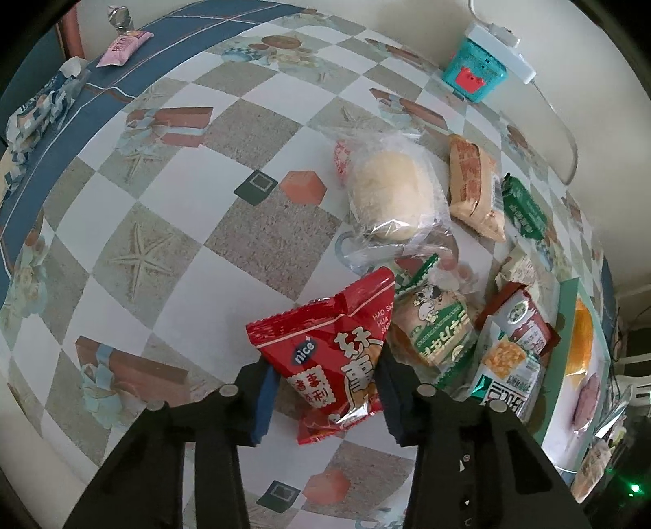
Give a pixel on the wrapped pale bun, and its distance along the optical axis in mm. (387, 195), 132 mm
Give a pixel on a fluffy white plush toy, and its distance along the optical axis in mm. Fluffy white plush toy not visible.
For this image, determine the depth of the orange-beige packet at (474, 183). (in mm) About 166 mm.
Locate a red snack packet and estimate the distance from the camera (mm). (322, 354), 100 mm
